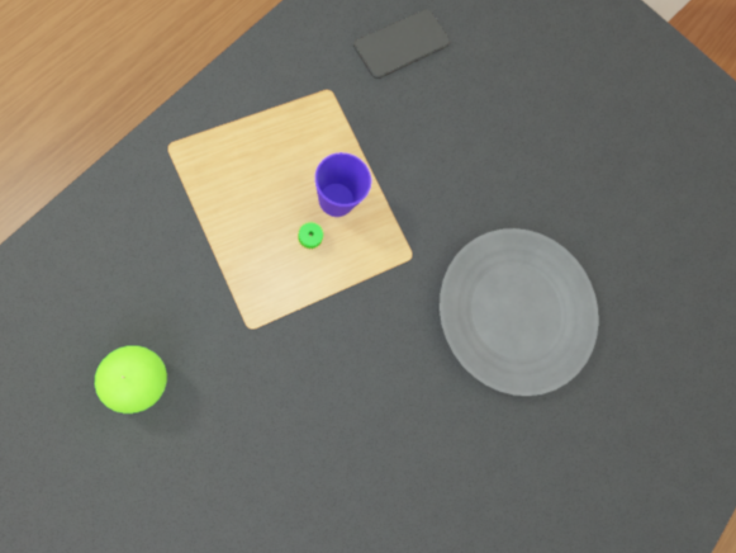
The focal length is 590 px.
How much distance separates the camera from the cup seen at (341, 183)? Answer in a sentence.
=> It's about 87.7 centimeters away.
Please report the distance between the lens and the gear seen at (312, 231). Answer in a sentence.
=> It's roughly 84.2 centimeters from the lens.
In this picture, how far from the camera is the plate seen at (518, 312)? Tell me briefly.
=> Roughly 88.5 centimeters.
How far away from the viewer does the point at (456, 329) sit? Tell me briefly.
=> Maybe 85.3 centimeters.
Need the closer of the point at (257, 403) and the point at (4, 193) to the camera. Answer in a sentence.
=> The point at (257, 403) is nearer.
